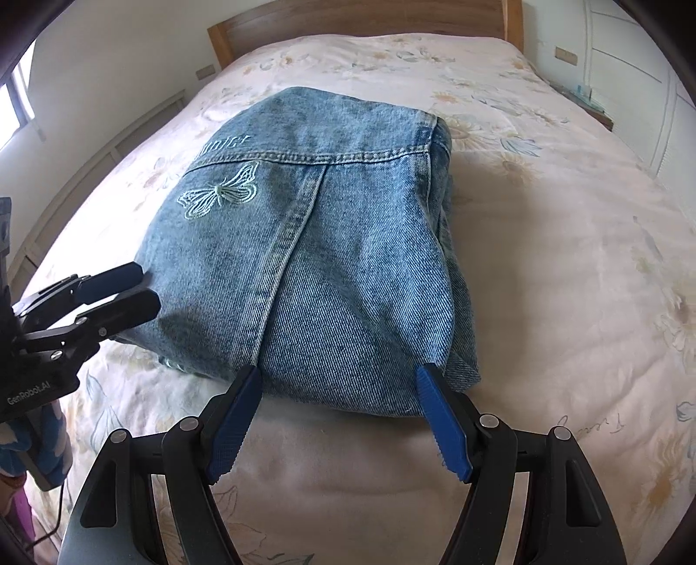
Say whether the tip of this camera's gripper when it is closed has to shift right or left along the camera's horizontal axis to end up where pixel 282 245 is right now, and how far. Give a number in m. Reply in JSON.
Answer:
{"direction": "left", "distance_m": 0.035}

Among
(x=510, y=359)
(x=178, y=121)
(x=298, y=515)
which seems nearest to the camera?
(x=298, y=515)

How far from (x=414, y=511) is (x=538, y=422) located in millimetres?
84

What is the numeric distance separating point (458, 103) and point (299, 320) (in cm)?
47.8

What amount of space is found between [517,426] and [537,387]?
2.7cm

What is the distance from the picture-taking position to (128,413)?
15.4cm

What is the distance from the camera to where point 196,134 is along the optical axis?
1.631 feet

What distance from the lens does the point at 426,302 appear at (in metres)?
0.120

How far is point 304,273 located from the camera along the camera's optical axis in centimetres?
13.6

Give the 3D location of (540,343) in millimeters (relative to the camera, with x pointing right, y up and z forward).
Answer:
(124, -30, 133)

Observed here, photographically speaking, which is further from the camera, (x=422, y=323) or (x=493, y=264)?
(x=493, y=264)

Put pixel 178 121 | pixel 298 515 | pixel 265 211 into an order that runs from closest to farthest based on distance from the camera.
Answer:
1. pixel 298 515
2. pixel 265 211
3. pixel 178 121

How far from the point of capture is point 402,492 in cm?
10.8

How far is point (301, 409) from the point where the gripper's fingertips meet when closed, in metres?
0.039

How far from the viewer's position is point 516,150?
249 millimetres

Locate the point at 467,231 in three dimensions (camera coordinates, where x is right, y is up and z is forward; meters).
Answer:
(0.097, 0.050, 0.190)

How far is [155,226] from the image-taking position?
175 mm

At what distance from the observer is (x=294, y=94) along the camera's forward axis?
0.235 metres

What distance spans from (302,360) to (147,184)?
0.507 m

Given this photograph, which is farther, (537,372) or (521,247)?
(521,247)

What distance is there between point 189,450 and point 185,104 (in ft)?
7.023

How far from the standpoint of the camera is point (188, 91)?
1.208 metres

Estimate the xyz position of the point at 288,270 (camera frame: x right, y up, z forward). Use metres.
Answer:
(-0.028, 0.013, 0.137)

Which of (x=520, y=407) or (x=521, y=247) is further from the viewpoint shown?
(x=521, y=247)

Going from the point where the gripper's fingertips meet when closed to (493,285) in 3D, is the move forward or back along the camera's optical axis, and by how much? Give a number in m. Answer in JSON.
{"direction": "forward", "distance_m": 0.032}

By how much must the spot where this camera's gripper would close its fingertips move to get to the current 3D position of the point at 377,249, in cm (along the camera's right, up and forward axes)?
(1.7, 6.1, 1.1)

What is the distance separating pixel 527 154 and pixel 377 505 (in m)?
0.382
